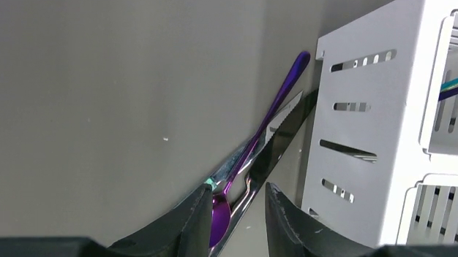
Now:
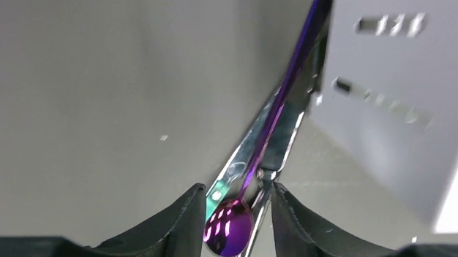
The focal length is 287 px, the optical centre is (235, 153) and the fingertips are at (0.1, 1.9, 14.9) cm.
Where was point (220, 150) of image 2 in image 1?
[215, 156]
